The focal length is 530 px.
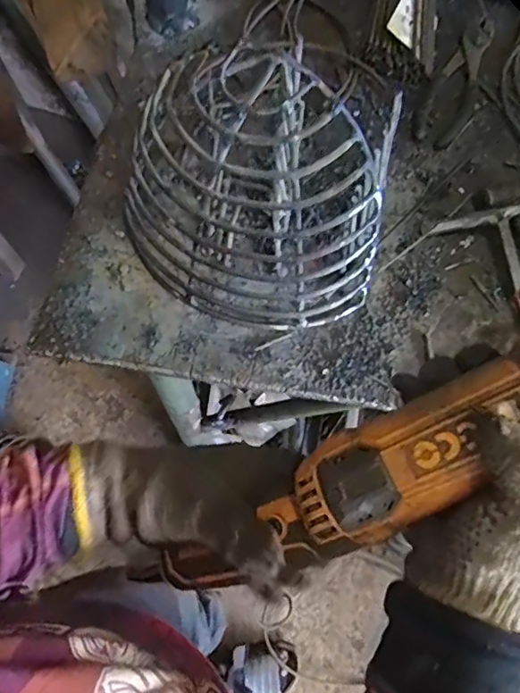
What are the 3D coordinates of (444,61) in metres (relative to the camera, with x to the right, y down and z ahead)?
(0.205, -0.318, 0.589)

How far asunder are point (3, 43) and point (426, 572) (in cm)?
150.6

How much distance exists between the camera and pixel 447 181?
1.756 ft

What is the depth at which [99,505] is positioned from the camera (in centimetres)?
33.3

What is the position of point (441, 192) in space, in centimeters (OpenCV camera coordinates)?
(18.2, -15.5, 53.0)

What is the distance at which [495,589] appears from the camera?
0.27m

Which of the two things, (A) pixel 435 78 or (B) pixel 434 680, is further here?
(A) pixel 435 78

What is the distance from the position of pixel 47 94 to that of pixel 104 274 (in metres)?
1.27

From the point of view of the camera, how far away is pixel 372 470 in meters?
0.29

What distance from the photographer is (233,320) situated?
469 millimetres

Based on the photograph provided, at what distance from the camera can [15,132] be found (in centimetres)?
111.6

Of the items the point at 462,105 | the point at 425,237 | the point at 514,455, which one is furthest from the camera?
the point at 462,105

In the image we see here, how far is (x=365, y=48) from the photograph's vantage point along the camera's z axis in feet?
1.89

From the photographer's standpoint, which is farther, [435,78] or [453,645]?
[435,78]

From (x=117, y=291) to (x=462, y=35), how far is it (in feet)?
1.58

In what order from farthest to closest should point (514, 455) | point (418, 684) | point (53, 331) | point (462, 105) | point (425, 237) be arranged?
point (462, 105)
point (425, 237)
point (53, 331)
point (418, 684)
point (514, 455)

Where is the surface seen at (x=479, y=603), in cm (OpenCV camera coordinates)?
(11.2, 13.1, 26.9)

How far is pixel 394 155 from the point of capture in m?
0.55

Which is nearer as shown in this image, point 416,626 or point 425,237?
point 416,626

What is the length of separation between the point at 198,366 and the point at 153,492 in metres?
0.14

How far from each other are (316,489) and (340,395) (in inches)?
5.51

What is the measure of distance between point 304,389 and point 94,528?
0.19 meters

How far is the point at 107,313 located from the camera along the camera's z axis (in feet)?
1.53
